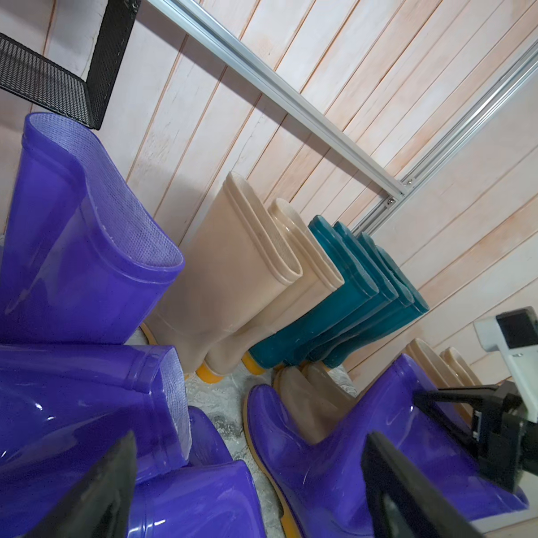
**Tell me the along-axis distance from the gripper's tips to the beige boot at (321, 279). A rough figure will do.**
roughly 27 cm

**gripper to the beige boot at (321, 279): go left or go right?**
right

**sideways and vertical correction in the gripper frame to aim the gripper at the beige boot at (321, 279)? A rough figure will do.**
right by 9 cm, then down by 9 cm

